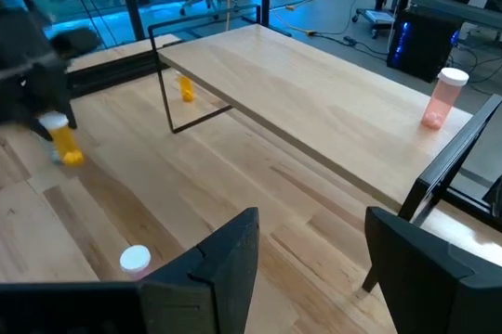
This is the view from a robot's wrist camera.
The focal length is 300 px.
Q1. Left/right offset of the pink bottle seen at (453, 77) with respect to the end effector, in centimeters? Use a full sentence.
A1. Compared with the fingertips, the pink bottle seen at (453, 77) sits off to the side by 15.2 centimeters right.

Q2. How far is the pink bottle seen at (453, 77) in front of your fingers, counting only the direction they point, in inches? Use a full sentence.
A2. The forward distance from the fingertips along the gripper's pointing direction to the pink bottle seen at (453, 77) is 8.4 inches.

